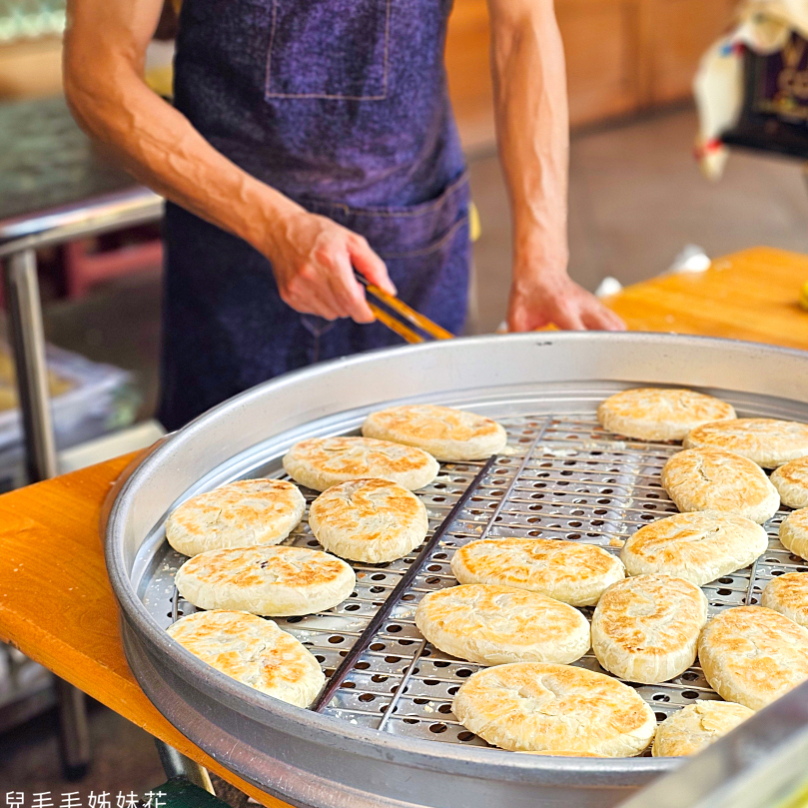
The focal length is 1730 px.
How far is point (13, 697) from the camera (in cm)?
206.0
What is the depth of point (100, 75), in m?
1.511
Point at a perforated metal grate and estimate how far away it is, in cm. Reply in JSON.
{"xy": [504, 503], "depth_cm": 132.8}
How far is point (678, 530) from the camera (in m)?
1.269
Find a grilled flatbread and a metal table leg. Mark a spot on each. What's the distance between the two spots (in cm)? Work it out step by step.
Grilled flatbread: pixel (554, 710), depth ~ 110.2 cm
Metal table leg: pixel (40, 461), depth ~ 202.8 cm
Difference in the image plane ~ 61.6 cm
Depth difference = 202.8 - 110.2 = 92.6 cm
Straight-line distance = sqrt(difference in the image plane**2 + depth difference**2) = sqrt(61.6**2 + 92.6**2) = 111.2 cm
